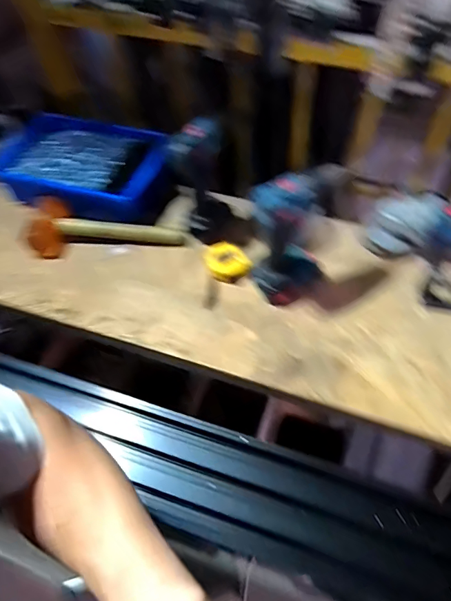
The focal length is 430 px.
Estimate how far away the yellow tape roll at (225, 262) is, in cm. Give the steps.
Endpoints: (204, 262), (251, 262)
True size ≈ 8.6 cm
Apparent size = 251 - 204 = 47 px
Depth = focal length * true size / apparent size = 430 * 8.6 / 47 = 78.7 cm
